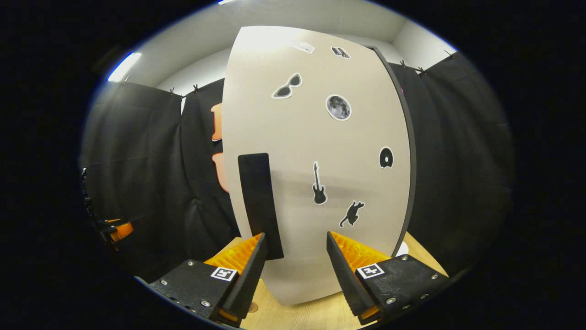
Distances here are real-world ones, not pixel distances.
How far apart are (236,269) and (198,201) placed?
0.896 metres

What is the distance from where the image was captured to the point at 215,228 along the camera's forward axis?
0.778 m

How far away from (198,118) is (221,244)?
980 millimetres

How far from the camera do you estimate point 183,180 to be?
0.720m

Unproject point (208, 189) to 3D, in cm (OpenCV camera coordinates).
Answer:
(-53.5, 15.2, 80.6)

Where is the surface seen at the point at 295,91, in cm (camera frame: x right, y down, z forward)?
(0.2, -11.2, 16.7)

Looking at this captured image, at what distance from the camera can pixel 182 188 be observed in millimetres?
696

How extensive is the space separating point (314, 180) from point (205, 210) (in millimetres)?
873

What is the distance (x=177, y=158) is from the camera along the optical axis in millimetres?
712

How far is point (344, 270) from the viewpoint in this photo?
0.245 feet

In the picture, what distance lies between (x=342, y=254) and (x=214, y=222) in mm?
929

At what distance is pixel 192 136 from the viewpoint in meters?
0.786

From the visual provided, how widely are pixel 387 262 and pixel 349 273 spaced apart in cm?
2.6

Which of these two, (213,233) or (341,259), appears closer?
(341,259)

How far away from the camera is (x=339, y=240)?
4.85 inches

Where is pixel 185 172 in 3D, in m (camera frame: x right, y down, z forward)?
(-0.683, 0.029, 0.748)

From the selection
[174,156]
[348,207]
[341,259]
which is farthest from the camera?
[174,156]

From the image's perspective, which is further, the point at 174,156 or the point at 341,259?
the point at 174,156

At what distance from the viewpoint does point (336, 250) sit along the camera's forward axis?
0.353 ft

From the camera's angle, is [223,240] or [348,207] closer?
[348,207]

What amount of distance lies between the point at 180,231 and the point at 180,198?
0.226m

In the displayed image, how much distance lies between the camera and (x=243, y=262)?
0.087 metres

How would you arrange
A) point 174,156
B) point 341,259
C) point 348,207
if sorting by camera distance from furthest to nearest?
point 174,156 > point 348,207 > point 341,259
